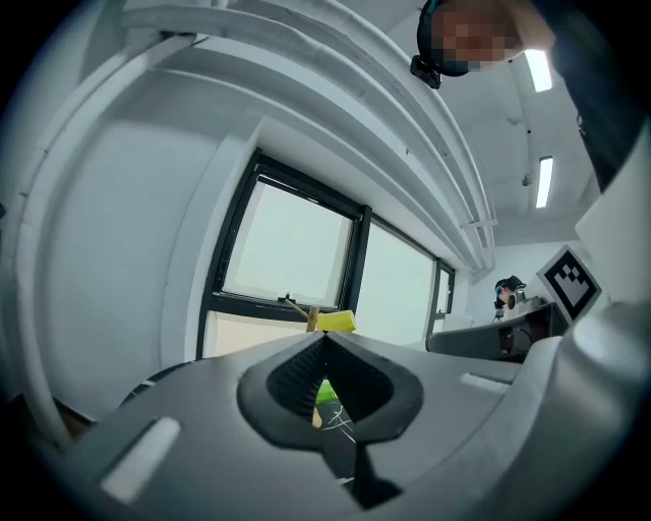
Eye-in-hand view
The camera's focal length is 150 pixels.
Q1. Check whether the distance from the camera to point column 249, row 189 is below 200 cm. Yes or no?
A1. Yes.

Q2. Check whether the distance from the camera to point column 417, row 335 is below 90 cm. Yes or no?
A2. No.

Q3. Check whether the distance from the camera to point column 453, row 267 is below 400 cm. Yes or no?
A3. Yes.

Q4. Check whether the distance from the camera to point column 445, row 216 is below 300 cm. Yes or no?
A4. Yes.

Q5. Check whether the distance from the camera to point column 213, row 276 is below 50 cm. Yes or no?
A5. No.

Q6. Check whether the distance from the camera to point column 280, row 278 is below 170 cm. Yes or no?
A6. Yes.

